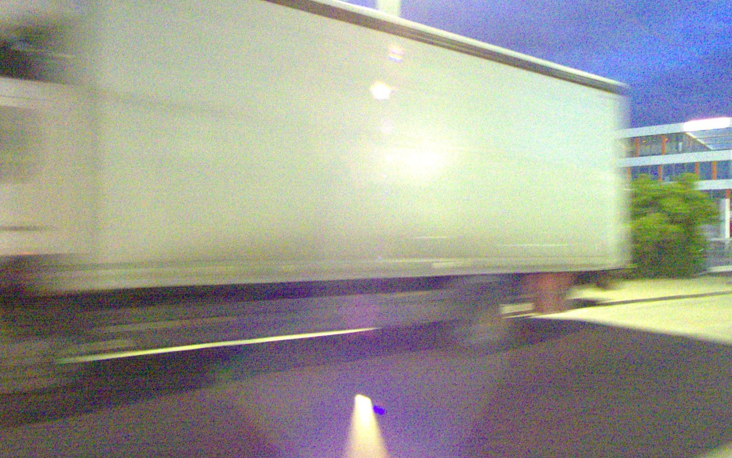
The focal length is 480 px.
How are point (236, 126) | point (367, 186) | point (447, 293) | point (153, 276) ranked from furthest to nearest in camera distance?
1. point (447, 293)
2. point (367, 186)
3. point (236, 126)
4. point (153, 276)

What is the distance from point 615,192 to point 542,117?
73.8 inches

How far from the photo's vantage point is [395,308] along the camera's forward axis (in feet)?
18.1

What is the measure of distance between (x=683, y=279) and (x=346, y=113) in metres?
15.9

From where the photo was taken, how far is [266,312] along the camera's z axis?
471cm

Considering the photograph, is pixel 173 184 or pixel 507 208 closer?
pixel 173 184

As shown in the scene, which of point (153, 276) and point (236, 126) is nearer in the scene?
point (153, 276)

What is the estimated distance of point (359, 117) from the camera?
516 centimetres

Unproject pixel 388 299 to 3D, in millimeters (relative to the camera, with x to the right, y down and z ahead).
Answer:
(262, 774, 5459)

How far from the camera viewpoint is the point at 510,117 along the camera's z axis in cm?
629

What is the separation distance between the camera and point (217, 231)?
4483mm

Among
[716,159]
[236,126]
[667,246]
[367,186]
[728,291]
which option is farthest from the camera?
[716,159]

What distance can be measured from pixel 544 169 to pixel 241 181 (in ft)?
13.6

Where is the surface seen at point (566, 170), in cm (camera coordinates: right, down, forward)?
(288, -81, 676)

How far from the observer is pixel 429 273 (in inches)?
220

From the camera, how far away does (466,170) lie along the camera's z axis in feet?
19.5

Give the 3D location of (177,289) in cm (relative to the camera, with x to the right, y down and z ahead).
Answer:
(-167, 52, 431)

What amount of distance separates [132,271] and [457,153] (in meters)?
3.75

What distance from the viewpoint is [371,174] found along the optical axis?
5.27m

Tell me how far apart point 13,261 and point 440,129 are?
4.32 meters

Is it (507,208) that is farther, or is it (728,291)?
(728,291)

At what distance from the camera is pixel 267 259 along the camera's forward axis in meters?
4.65

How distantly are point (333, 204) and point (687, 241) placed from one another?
1742 cm
